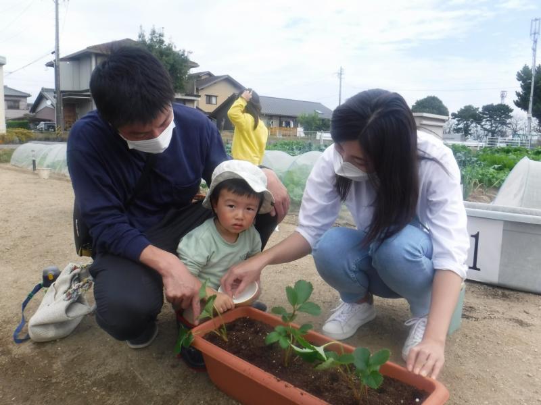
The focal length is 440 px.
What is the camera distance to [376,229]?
1.58 metres

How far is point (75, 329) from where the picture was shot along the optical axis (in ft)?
6.42

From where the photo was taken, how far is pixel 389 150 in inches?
52.2

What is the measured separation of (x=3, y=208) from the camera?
14.9 feet

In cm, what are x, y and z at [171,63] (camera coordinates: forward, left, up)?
(2244, 506, 713)

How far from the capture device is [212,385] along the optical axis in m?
1.52

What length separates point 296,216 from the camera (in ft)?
15.4

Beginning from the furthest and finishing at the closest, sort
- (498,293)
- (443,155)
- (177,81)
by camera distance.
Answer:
(177,81), (498,293), (443,155)

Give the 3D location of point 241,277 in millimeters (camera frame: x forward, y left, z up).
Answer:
(1604, 105, -275)

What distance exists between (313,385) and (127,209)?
3.26 feet

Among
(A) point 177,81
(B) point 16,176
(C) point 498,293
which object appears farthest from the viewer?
(A) point 177,81

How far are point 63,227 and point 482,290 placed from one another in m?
3.24

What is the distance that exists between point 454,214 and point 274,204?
27.6 inches

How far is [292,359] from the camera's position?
1.40m

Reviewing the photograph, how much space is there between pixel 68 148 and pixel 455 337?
1738 mm

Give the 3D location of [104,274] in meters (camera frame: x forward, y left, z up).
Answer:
(1.56, 0.59, -0.26)

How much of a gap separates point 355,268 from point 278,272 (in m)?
1.00

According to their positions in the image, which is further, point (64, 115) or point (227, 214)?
point (64, 115)

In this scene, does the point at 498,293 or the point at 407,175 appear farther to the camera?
the point at 498,293

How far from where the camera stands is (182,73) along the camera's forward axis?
2328cm

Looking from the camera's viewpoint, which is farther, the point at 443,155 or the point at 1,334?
the point at 1,334

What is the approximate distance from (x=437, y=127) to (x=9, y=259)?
4.37 meters

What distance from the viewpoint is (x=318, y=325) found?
77.8 inches
